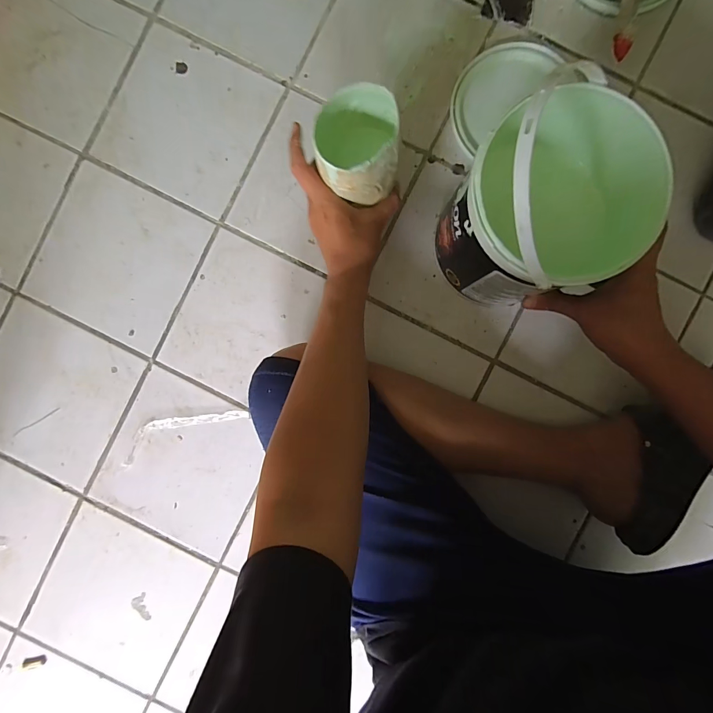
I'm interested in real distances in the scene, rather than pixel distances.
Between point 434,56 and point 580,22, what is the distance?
207 mm

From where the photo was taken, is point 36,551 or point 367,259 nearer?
point 367,259

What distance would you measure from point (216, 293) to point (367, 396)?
0.941 ft

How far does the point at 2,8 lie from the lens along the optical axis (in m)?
0.51

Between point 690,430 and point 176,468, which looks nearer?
point 690,430

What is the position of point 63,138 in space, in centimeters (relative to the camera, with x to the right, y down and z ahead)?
(-41.5, -30.9, 50.4)

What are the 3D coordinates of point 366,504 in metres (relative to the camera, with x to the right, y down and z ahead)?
(0.011, 0.154, 0.370)

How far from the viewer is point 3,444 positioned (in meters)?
0.51

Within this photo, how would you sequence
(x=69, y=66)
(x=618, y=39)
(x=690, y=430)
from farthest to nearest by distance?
1. (x=69, y=66)
2. (x=618, y=39)
3. (x=690, y=430)

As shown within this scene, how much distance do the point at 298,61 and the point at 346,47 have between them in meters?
0.07

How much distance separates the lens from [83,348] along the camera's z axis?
504 mm

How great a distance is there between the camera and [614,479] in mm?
439

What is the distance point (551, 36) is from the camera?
1.636 ft

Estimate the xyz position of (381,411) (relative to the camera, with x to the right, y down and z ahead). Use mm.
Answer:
(27, 61, 395)

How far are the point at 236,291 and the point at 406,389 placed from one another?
0.28 meters

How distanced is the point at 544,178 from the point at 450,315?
193 mm

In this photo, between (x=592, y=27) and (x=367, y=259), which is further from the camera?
(x=592, y=27)

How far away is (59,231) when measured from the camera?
51.3cm

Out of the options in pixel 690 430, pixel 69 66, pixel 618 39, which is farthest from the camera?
pixel 69 66

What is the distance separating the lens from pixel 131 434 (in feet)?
1.66

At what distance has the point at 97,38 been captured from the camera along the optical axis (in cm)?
50.5

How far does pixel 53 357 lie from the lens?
0.51m
